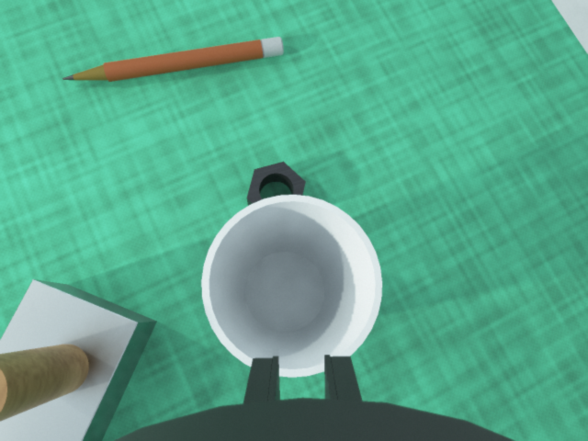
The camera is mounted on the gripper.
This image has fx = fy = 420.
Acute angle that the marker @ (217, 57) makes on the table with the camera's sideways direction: 12 deg
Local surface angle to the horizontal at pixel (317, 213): 81 deg
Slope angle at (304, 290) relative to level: 0 deg
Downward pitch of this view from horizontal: 77 deg
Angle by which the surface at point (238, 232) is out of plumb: 9 deg
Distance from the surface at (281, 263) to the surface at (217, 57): 141 millimeters
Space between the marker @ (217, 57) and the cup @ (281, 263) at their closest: 126 millimeters
